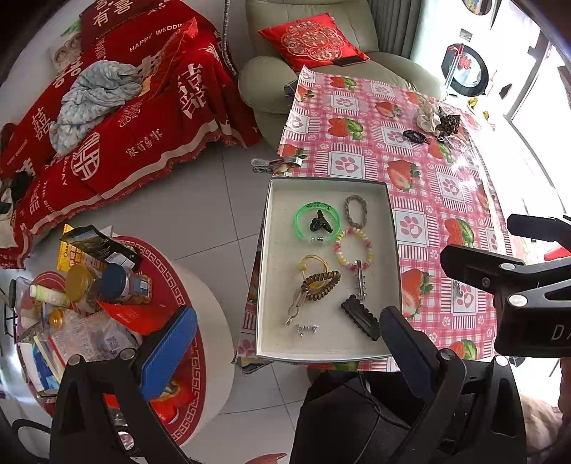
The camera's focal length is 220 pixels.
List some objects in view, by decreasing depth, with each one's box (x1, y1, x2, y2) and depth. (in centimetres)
1. black hair clip: [403, 130, 430, 145], 43.2 cm
2. glass jar: [99, 263, 152, 305], 42.1 cm
3. green bracelet: [293, 202, 341, 242], 37.1 cm
4. black hair clip: [310, 209, 333, 233], 35.2 cm
5. beaded bracelet: [334, 227, 374, 272], 33.4 cm
6. silver hair clip: [355, 260, 367, 301], 31.8 cm
7. brown spiral hair tie: [301, 271, 341, 301], 31.4 cm
8. black hair clip: [341, 294, 380, 341], 31.0 cm
9. white shallow box: [256, 177, 401, 362], 30.7 cm

